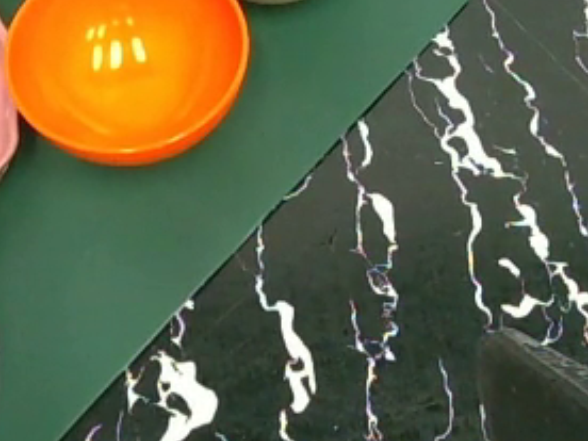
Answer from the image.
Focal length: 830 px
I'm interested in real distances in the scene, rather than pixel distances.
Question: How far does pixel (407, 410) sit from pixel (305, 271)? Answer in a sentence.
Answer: The distance separating pixel (305, 271) and pixel (407, 410) is roughly 8.0 centimeters.

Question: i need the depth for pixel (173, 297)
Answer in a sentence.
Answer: The scene depth at pixel (173, 297) is 38.9 centimeters.

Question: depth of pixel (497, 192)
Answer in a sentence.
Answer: Pixel (497, 192) lies at roughly 41.6 centimeters from the camera.

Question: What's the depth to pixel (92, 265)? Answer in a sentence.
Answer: The distance from the camera to pixel (92, 265) is 39.4 centimeters.

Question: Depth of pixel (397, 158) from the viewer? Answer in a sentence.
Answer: The scene depth at pixel (397, 158) is 42.3 centimeters.

